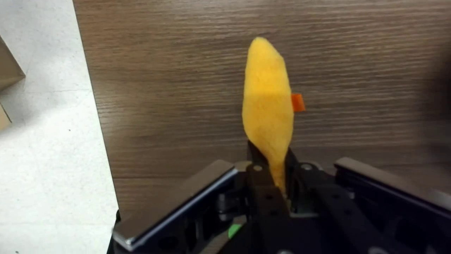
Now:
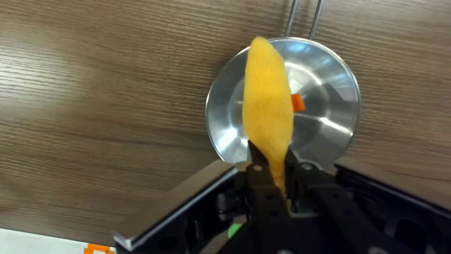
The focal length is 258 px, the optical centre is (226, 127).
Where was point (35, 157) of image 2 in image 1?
hidden
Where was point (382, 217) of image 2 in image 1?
on the gripper
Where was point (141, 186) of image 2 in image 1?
hidden
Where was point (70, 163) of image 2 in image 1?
hidden
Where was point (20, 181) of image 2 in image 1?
hidden
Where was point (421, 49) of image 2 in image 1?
out of view
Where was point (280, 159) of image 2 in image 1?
on the gripper
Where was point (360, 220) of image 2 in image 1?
on the gripper
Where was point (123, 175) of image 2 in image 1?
hidden
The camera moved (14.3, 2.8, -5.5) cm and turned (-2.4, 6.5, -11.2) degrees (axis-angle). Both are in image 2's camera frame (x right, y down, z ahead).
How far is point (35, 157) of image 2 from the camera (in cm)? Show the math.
Match in image 1: hidden, so can't triangulate
Estimated depth ≈ 30.5 cm
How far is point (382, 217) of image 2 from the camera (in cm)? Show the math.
Match in image 1: it moves with the camera, so can't triangulate
Estimated depth ≈ 10.7 cm
